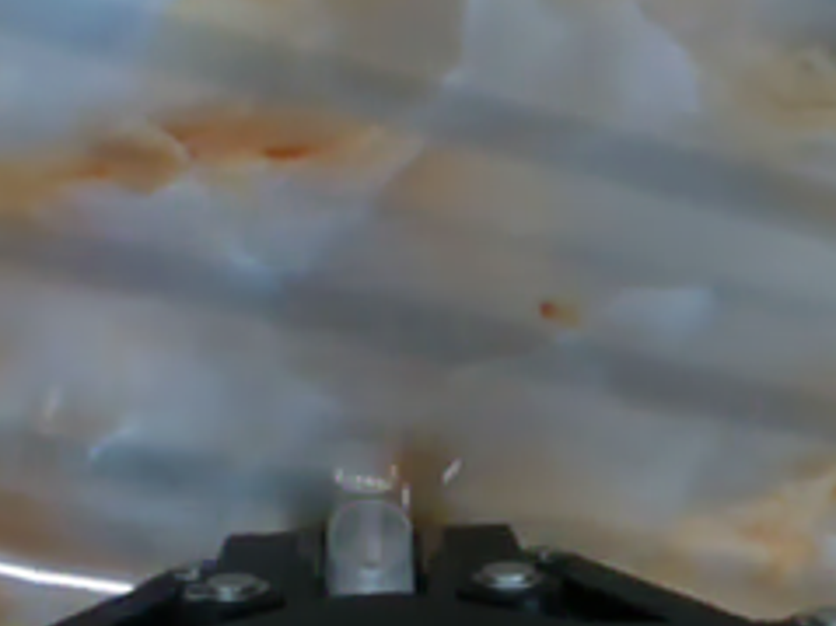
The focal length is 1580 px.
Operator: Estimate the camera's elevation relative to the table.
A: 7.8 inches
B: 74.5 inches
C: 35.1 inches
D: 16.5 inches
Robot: A: 7.8 inches
